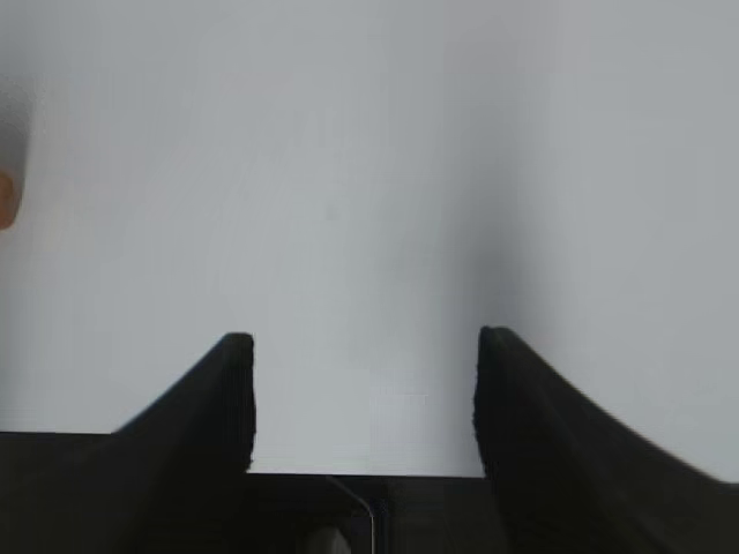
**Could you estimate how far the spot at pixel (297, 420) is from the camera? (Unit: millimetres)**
399

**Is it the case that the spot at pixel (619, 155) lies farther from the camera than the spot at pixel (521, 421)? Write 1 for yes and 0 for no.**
1

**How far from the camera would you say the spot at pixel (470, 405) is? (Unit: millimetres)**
393

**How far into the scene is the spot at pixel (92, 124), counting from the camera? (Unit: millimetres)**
435

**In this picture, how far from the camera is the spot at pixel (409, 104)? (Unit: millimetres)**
421

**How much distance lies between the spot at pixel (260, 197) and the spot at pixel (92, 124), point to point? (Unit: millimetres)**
143

